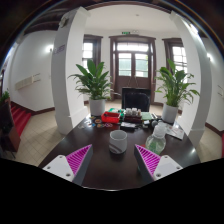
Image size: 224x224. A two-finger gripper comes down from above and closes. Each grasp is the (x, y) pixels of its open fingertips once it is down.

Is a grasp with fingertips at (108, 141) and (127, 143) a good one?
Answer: Yes

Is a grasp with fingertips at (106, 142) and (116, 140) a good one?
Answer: Yes

